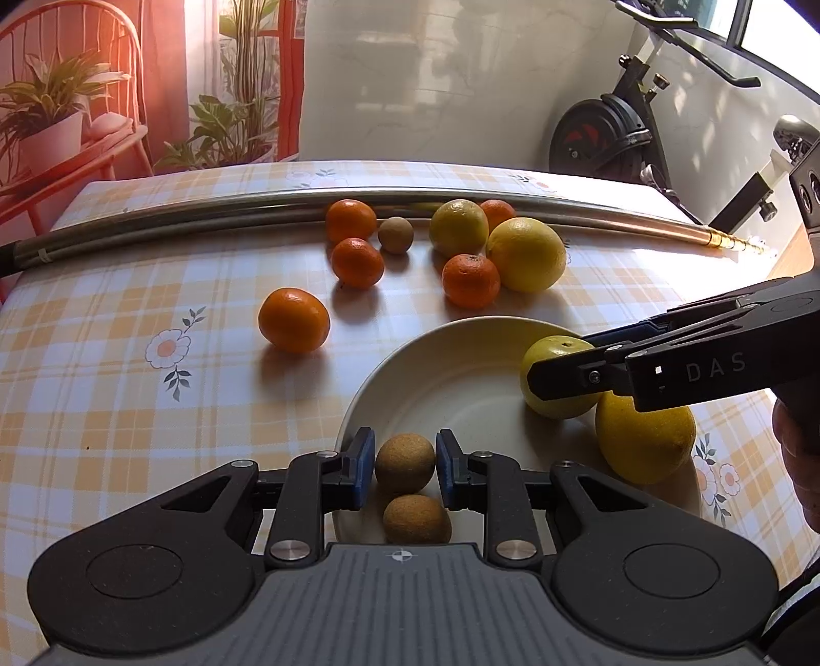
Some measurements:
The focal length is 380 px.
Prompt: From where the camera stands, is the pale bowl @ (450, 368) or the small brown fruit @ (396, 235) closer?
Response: the pale bowl

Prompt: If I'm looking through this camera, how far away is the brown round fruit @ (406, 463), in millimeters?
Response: 142 millimeters

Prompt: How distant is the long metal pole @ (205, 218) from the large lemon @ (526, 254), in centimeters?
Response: 24.6 centimeters

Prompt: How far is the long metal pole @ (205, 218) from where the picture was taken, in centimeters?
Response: 26.5 centimeters

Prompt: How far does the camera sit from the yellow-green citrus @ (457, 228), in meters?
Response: 0.269 meters

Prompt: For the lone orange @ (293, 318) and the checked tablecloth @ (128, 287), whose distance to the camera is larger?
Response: the checked tablecloth

